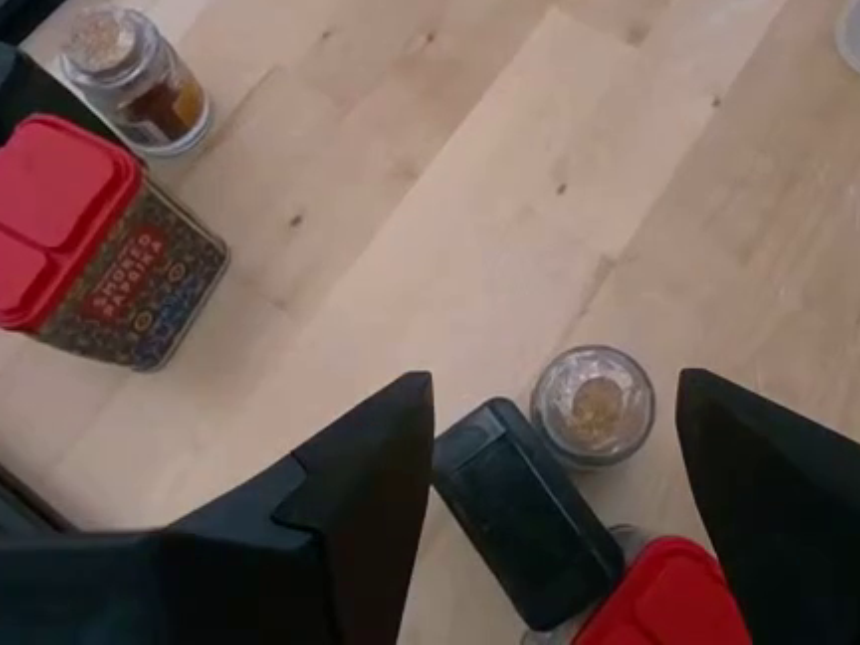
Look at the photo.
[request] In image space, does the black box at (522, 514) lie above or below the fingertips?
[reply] Below.
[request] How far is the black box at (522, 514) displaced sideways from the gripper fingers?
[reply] Left 0.1 centimetres.
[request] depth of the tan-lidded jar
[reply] Roughly 20.3 centimetres.
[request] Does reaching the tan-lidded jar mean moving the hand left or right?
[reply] Right.
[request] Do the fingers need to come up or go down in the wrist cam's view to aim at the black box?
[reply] Down.
